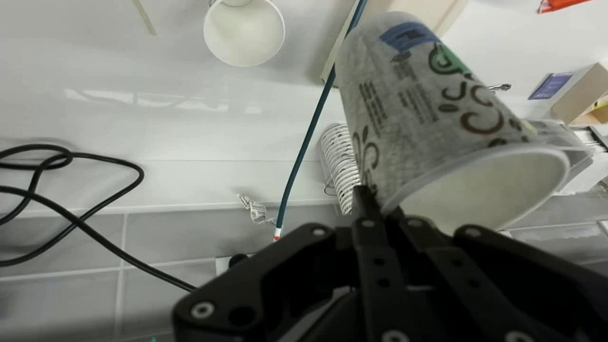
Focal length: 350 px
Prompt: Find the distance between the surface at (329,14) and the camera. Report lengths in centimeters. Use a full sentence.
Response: From the lens, the surface at (329,14) is about 49.4 cm away.

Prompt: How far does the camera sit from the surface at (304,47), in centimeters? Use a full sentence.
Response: Seen from the camera, the surface at (304,47) lies at a depth of 52.9 cm.

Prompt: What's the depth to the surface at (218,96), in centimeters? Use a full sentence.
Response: The surface at (218,96) sits 57.2 cm from the camera.

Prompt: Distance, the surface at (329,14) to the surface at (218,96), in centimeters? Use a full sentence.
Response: A string stretched from the surface at (329,14) to the surface at (218,96) would measure 21.8 cm.

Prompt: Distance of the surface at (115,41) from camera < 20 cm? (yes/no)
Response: No.

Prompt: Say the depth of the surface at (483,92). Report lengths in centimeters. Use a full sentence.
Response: Along the camera's viewing axis, the surface at (483,92) is 15.2 cm out.

